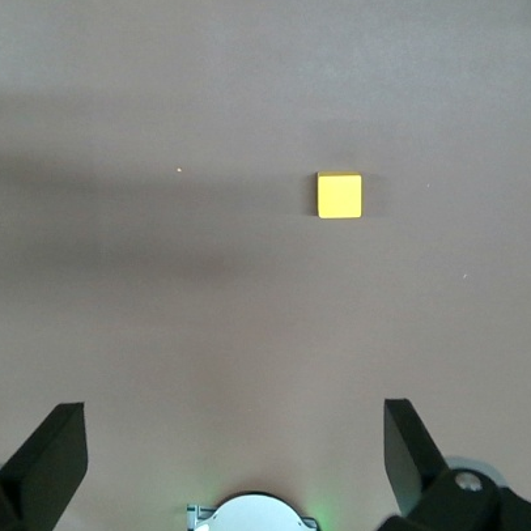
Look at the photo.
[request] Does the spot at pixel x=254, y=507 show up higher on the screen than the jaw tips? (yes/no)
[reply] No.
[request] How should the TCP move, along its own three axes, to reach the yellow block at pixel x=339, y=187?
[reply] 97 mm to the right, 54 mm up, 434 mm forward.
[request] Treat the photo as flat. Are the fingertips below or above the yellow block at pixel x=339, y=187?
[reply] Below.
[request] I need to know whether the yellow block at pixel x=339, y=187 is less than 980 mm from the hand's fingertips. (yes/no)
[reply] Yes.
